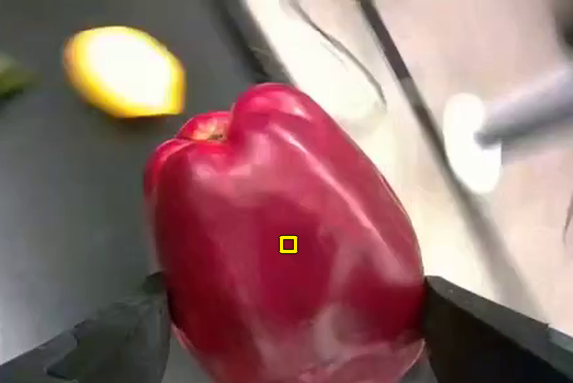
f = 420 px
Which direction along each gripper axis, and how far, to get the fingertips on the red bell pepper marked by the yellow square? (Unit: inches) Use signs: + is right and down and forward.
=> [-0.2, -0.8, -0.4]
